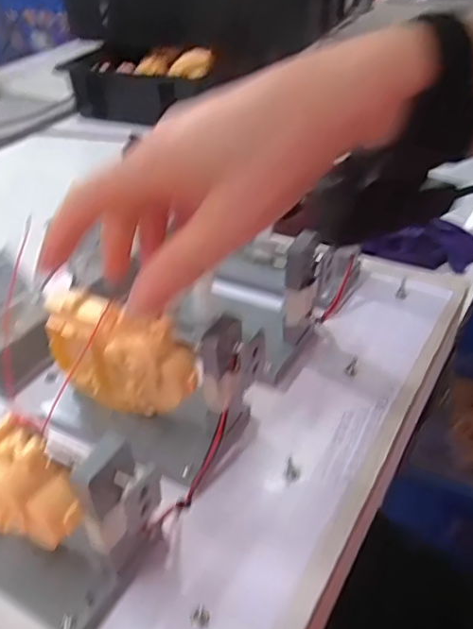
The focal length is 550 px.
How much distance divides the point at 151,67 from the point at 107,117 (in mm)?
121

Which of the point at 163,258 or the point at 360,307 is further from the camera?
the point at 360,307

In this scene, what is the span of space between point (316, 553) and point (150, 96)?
0.91 m

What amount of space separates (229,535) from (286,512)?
3.4cm

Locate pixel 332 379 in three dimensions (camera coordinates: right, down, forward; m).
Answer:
(0.064, 0.045, 0.376)

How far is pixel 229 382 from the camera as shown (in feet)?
1.01

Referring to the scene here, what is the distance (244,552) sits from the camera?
10.92 inches

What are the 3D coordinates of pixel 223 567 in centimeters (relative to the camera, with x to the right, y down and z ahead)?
(-0.6, 12.9, 27.0)

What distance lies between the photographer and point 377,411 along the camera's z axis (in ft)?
1.15

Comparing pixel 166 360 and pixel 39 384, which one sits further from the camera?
pixel 39 384

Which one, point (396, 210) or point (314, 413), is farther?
point (314, 413)

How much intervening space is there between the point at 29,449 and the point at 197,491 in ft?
0.36

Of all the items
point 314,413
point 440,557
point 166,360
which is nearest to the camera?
point 166,360

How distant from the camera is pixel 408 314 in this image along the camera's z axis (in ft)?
1.45

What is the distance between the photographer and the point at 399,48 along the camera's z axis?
229 millimetres

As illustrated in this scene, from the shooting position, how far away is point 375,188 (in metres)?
0.28

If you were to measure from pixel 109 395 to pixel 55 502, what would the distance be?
10.8cm

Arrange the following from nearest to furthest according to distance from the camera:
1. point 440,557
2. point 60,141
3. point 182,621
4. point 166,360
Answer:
1. point 182,621
2. point 166,360
3. point 440,557
4. point 60,141

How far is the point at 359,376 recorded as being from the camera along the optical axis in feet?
1.24

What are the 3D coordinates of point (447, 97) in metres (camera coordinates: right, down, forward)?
(0.086, -0.087, 0.245)

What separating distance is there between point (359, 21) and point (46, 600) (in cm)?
174.1

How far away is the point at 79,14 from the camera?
1.06 metres

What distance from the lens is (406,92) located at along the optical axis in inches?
9.21
